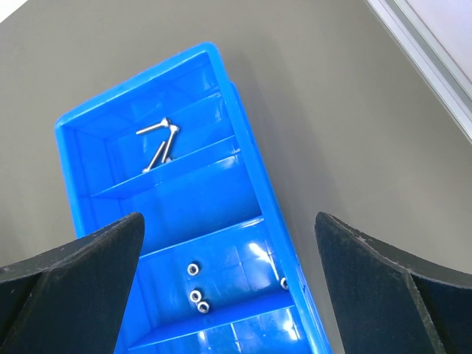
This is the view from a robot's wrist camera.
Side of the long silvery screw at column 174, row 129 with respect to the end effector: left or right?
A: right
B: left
B
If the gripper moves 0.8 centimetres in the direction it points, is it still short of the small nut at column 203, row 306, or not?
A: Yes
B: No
A
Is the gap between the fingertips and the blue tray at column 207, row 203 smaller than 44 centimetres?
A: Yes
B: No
A
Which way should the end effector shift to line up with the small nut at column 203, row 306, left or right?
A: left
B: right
A
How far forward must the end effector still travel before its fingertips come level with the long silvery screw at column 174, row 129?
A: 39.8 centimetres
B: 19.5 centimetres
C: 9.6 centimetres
B
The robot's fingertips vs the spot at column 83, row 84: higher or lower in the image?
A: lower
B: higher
A
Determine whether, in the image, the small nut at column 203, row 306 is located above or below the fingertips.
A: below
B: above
A
